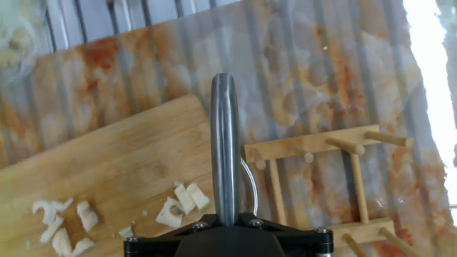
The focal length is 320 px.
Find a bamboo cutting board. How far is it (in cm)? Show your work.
Pixel: (116, 168)
Endpoints: (83, 136), (120, 229)
Span in pixels = sqrt((120 - 83)^2 + (229 - 136)^2) = 100 px
Physical span: about 11.8 cm
Depth = focal length * physical span / span in pixels = 320 * 11.8 / 100 = 37.8 cm
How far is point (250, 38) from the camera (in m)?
0.387
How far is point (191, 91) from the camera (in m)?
0.392
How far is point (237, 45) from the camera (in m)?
0.388
